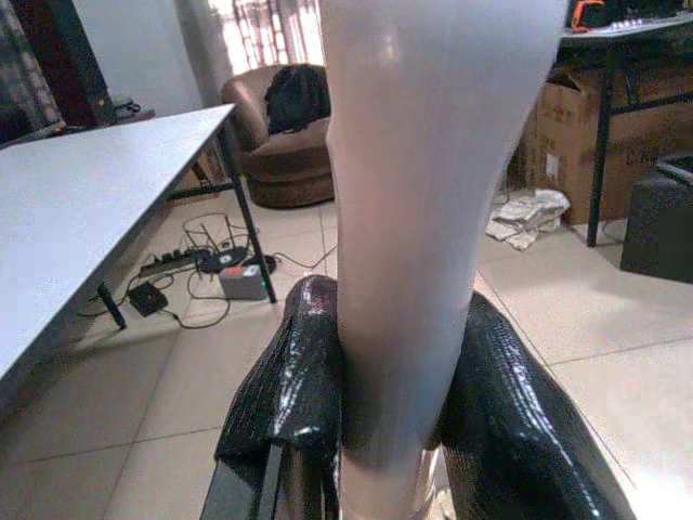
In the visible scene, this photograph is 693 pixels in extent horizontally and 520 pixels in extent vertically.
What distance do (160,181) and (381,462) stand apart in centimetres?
70.1

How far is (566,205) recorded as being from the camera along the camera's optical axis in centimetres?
148.5

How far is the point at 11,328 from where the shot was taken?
1.259 ft

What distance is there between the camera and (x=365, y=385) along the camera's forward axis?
0.219 feet

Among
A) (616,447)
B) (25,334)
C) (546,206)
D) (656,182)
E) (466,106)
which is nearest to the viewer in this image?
(466,106)

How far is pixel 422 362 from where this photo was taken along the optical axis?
0.07 meters

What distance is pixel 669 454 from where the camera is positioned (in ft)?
2.71

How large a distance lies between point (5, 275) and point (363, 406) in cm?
55.3

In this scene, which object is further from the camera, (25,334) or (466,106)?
(25,334)

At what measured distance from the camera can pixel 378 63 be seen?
6.5 cm

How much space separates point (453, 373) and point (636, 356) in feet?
3.78

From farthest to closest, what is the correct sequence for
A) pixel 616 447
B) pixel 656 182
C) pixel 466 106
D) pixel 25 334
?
pixel 656 182, pixel 616 447, pixel 25 334, pixel 466 106

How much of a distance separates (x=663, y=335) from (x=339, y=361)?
4.088 ft

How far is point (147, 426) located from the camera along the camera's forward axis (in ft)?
3.48

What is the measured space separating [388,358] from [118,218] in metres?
0.60

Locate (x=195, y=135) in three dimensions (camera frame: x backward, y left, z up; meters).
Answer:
(-0.920, 0.325, 0.264)

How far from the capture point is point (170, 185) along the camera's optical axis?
0.68m

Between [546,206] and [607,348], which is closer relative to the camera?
[607,348]

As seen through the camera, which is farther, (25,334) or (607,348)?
(607,348)

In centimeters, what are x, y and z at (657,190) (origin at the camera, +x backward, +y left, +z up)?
(-113.2, -80.0, 18.7)

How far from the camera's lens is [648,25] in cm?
115.0

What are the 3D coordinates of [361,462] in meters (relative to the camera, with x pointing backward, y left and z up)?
(-0.076, -0.002, -0.035)

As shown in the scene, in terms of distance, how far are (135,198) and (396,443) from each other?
2.149 feet
